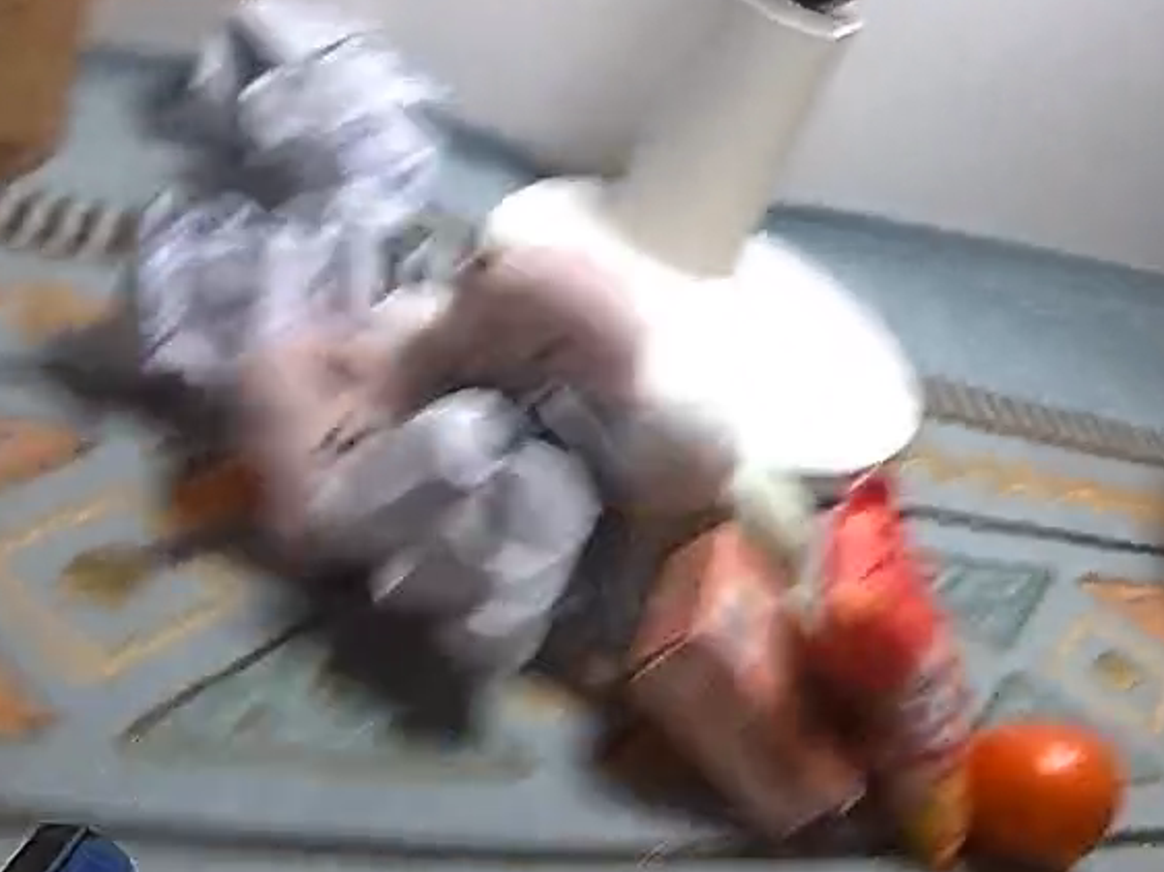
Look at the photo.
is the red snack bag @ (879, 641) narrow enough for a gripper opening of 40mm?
yes
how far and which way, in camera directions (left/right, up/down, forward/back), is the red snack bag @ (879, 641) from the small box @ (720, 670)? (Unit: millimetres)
33 to the right; 5 up; 3 forward
